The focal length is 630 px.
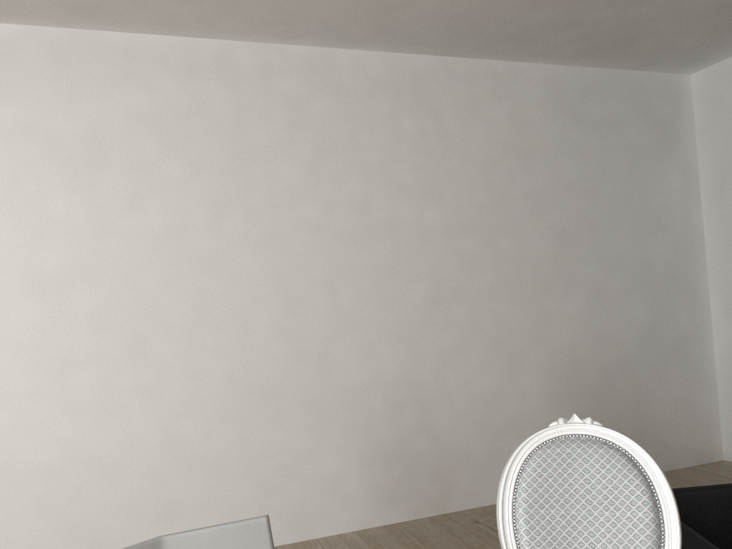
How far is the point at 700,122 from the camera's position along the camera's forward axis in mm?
3887

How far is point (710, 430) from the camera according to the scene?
382cm

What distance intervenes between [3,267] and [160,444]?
0.99m

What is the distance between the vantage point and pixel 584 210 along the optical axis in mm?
3612

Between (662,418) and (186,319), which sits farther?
(662,418)

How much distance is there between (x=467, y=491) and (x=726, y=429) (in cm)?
174

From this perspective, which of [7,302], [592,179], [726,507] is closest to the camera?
[726,507]

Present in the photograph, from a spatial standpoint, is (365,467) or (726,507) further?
(365,467)

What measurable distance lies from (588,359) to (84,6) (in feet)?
9.94

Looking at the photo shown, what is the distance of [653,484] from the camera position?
1.28 metres

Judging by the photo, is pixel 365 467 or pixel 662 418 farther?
pixel 662 418

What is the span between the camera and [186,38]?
9.61ft

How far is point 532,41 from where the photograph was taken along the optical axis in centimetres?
324

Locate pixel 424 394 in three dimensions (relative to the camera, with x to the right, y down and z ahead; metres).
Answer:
(0.30, 0.61, 3.22)

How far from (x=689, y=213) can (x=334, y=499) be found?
106 inches

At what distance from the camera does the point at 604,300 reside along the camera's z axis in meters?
3.62

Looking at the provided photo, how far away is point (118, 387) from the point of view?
275cm

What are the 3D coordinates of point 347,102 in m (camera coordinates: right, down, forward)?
(-0.09, -0.86, 3.18)

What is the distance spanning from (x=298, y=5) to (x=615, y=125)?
2051 mm

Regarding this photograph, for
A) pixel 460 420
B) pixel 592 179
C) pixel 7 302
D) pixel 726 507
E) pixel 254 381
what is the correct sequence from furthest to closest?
pixel 592 179
pixel 460 420
pixel 254 381
pixel 7 302
pixel 726 507

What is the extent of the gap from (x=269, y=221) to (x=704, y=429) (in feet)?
9.42

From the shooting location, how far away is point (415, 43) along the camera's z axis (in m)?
3.18

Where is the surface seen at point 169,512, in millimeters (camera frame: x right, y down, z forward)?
(-865, 1047, 2784)
